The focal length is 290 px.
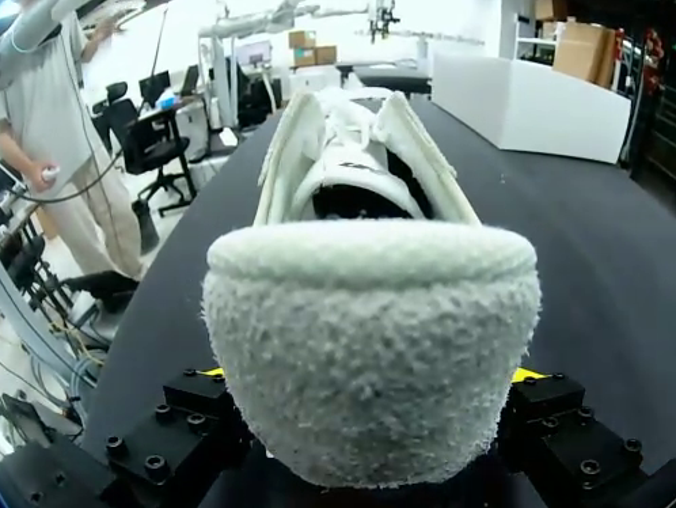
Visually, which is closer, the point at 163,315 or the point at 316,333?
the point at 316,333

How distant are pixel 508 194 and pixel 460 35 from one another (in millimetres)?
4407

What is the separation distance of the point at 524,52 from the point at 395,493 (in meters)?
5.435

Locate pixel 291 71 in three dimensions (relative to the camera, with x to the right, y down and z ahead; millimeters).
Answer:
(-747, -2570, 3460)

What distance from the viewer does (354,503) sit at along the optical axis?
0.078m

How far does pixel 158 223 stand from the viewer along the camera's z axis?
5.954ft

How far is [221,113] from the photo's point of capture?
1845mm

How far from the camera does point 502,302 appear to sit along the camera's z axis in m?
0.044

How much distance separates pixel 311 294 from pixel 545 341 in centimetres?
15.2

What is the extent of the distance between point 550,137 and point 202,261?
0.493m

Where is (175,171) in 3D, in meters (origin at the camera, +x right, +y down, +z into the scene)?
(-1.449, -0.712, 2.176)

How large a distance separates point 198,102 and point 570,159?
100.40 inches

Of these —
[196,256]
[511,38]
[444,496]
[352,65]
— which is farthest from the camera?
[511,38]

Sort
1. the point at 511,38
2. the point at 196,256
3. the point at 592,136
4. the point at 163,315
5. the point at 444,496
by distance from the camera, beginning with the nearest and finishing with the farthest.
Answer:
the point at 444,496 → the point at 163,315 → the point at 196,256 → the point at 592,136 → the point at 511,38

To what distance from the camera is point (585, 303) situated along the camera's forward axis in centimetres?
14.0

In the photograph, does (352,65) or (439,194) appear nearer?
(439,194)

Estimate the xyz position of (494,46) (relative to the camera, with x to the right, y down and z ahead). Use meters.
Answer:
(2.317, -3.319, 3.148)

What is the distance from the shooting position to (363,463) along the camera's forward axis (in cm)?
5.3

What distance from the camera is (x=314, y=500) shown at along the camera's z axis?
8.4cm

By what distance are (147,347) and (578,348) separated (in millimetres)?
269

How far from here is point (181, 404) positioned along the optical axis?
72 mm

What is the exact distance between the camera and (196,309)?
0.174m

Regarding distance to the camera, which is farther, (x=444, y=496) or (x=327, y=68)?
(x=327, y=68)
